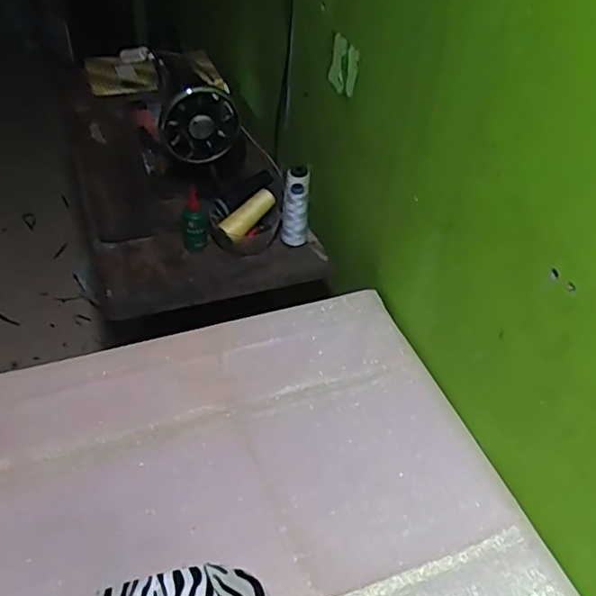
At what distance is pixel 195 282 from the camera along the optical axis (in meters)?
1.031

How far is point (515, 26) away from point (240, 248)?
1.906ft

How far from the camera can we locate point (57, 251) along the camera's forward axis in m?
2.109

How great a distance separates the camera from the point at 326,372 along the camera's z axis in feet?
2.903

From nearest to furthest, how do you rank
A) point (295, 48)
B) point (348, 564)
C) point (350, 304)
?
point (348, 564), point (350, 304), point (295, 48)

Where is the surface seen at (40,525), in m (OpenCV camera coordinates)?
(-0.291, 0.257, 0.674)

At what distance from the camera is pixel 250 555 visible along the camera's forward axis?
0.674 meters

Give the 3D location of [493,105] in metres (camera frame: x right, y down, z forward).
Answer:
(0.212, -0.208, 0.655)

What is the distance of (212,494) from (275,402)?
0.161 metres

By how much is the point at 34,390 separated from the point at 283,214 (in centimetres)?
49.7

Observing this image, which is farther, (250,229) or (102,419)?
(250,229)

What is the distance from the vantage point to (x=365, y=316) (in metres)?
0.955

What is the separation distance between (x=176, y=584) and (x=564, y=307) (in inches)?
19.62

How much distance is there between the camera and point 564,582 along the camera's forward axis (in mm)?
674

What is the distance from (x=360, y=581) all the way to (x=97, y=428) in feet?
1.262

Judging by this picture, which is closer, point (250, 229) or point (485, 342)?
point (485, 342)

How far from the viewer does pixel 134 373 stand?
33.62 inches

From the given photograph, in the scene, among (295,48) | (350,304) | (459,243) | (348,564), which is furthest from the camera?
(295,48)

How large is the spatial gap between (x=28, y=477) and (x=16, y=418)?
10.0cm

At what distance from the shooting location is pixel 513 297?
67.2cm

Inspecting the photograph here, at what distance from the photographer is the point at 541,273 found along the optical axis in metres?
0.625

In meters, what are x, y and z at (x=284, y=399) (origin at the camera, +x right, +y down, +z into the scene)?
(-0.020, 0.142, 0.842)
